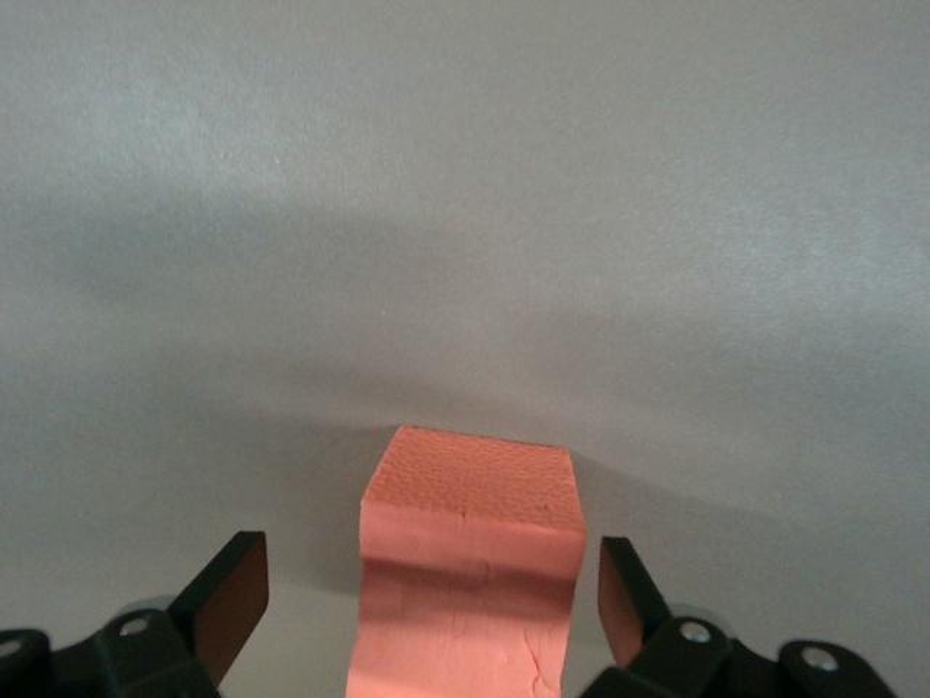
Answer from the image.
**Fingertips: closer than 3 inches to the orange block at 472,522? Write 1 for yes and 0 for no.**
1

